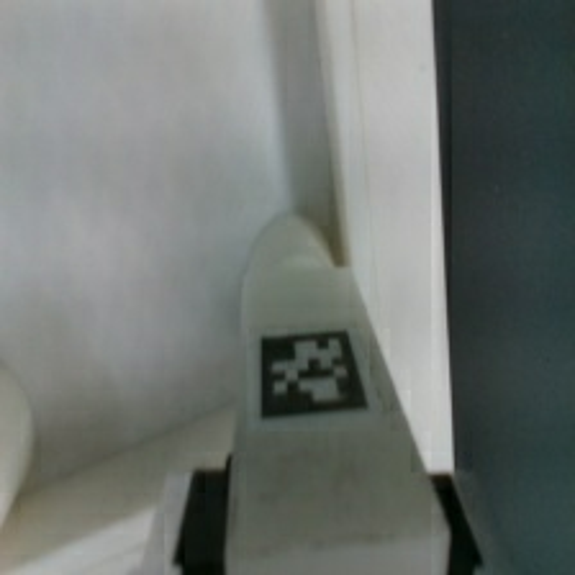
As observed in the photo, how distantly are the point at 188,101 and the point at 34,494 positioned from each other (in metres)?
0.105

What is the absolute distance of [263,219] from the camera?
0.473 feet

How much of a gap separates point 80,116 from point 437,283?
0.385ft

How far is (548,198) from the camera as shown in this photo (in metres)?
0.153

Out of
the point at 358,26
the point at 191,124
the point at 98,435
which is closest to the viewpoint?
the point at 358,26

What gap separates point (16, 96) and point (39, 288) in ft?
0.122

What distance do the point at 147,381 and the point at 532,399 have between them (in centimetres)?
15.7

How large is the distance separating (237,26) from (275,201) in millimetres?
35

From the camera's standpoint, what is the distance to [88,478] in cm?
15.5

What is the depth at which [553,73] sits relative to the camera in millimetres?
144

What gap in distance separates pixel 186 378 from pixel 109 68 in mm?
66

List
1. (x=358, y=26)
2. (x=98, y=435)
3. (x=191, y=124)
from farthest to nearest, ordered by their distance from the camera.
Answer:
(x=98, y=435) → (x=191, y=124) → (x=358, y=26)

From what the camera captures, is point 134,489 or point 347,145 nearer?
point 347,145

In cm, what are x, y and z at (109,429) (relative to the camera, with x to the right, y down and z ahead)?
(-7.0, 3.2, 15.6)

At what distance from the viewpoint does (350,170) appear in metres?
0.115

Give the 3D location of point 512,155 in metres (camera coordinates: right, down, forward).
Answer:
(0.080, -0.026, 0.149)

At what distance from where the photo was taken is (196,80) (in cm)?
13.3

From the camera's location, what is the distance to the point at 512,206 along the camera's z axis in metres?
0.153

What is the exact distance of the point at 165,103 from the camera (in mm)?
134

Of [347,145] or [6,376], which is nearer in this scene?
[347,145]

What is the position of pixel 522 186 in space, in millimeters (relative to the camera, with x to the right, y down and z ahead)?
(86, -20, 151)

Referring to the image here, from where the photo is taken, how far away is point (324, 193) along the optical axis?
5.67 inches

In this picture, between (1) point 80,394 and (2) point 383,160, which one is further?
(1) point 80,394
